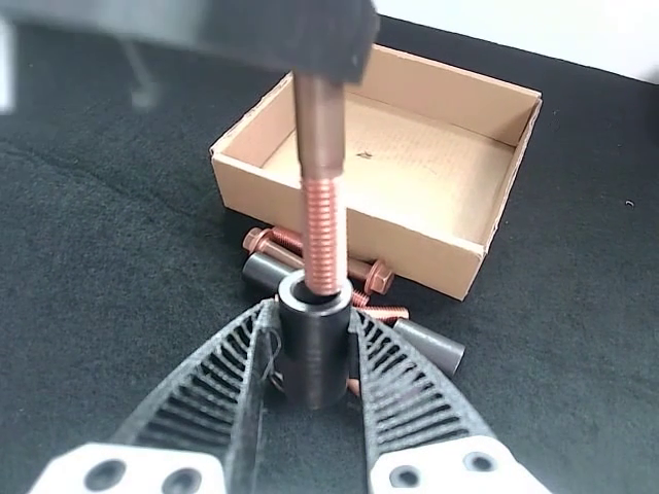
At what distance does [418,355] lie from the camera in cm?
10.6

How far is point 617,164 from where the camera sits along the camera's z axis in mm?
326

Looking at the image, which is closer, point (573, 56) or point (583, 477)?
point (583, 477)

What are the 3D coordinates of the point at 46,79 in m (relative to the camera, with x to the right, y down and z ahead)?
(-0.225, -0.130, 0.379)

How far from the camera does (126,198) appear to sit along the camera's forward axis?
0.969 feet

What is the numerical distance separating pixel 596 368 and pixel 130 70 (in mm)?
393

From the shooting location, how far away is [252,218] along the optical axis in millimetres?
287

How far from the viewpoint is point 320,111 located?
0.301ft

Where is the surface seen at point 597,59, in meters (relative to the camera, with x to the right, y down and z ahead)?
(0.229, -0.152, 0.394)

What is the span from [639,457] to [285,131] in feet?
0.884

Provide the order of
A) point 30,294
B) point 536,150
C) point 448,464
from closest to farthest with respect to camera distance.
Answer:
point 448,464, point 30,294, point 536,150

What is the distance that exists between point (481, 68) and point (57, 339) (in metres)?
0.374

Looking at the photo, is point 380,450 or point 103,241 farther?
point 103,241

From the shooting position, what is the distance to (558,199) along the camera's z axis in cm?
30.3

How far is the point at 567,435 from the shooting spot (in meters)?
0.206

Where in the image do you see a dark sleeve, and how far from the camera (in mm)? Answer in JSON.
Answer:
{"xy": [312, 360], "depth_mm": 121}

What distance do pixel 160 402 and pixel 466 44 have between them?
0.429 m

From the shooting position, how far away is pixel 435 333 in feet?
0.718
